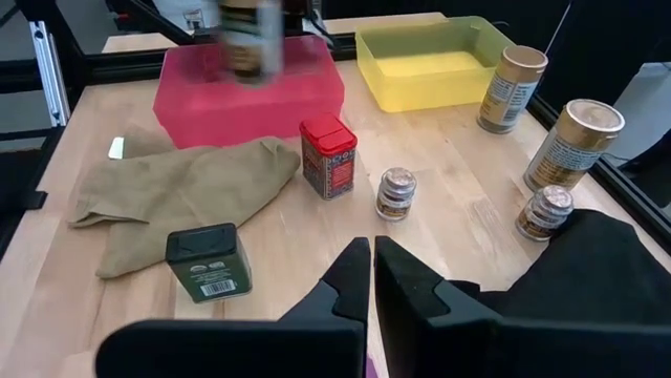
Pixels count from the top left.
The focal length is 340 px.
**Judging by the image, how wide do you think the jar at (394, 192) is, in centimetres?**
I'd say 3.8 centimetres.

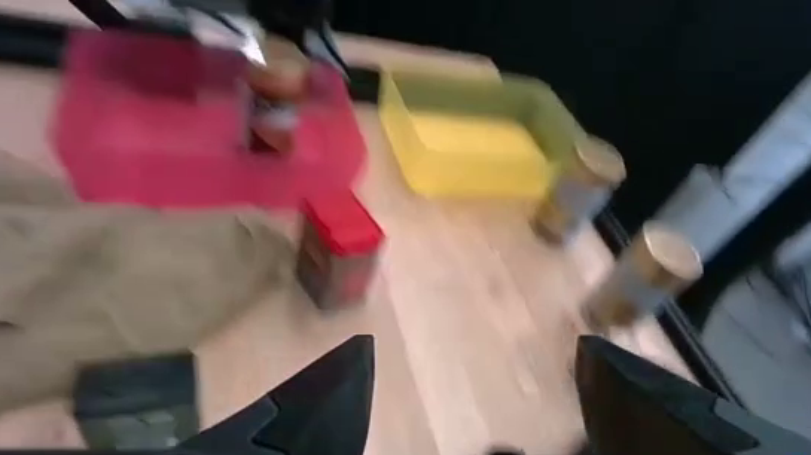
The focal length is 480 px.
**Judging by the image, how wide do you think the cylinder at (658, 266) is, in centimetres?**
I'd say 5.5 centimetres.

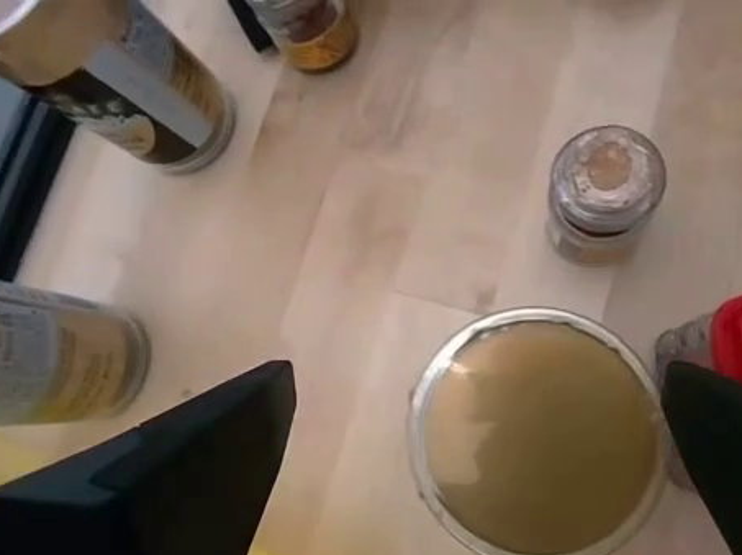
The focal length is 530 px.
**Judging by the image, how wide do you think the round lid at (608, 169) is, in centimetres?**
I'd say 3.7 centimetres.

